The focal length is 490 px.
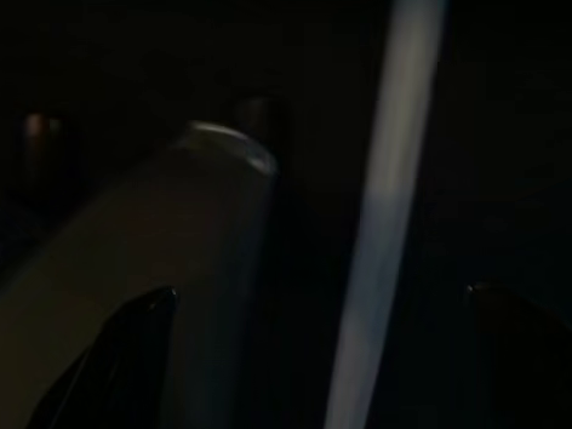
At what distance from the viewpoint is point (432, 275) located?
66.4 cm

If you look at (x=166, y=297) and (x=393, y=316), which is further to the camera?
(x=393, y=316)

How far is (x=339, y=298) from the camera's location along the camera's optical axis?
2.211 feet

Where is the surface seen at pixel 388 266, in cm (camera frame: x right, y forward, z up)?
(13.8, 66.1, -7.0)

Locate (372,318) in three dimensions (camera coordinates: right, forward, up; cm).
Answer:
(12.1, 68.3, -14.5)

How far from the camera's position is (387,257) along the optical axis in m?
0.658

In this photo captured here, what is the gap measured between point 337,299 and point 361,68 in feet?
0.997

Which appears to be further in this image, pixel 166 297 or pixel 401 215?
pixel 401 215

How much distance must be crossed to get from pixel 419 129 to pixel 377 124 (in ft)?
0.175

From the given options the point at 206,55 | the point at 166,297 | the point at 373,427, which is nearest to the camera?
the point at 166,297

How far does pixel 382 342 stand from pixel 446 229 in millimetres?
184

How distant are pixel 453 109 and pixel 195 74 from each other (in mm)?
316

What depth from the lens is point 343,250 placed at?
65.5 centimetres

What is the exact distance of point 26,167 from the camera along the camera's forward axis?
0.616m

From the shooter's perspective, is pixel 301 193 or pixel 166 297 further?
pixel 301 193

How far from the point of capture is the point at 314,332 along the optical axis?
2.251 ft

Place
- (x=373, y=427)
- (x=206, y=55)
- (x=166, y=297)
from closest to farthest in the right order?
1. (x=166, y=297)
2. (x=206, y=55)
3. (x=373, y=427)

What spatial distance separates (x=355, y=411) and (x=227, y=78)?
1.673 feet

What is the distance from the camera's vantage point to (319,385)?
711mm

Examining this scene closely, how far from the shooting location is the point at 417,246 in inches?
25.74

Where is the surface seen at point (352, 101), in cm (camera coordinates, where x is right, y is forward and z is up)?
(8.0, 60.2, 13.7)

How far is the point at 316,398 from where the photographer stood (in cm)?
71.8

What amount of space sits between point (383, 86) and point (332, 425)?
499 millimetres
